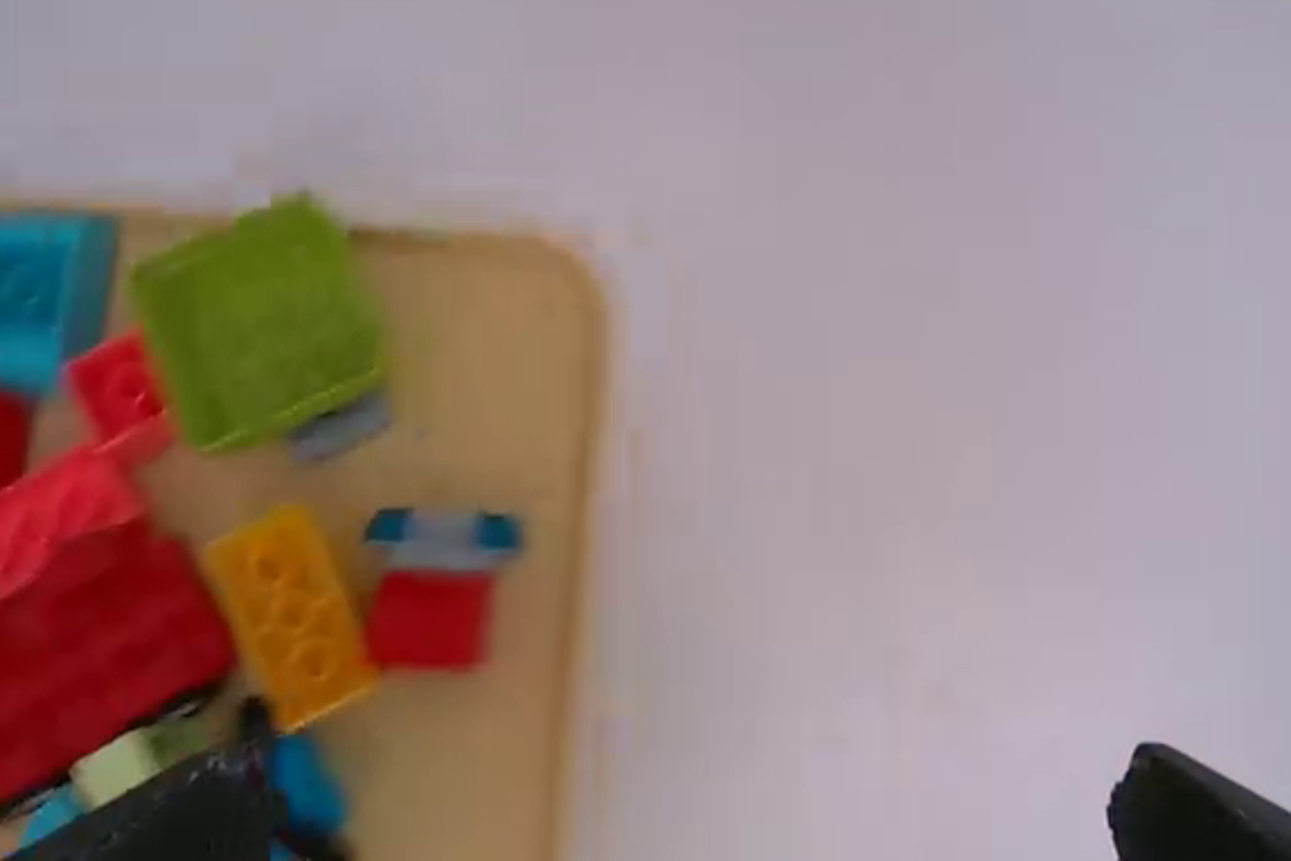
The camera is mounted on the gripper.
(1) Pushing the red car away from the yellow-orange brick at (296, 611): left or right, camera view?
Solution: Left
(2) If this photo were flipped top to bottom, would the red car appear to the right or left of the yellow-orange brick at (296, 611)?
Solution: Left
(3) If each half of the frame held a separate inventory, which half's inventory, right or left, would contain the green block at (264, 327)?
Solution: Left
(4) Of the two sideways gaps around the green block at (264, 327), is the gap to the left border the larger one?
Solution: No
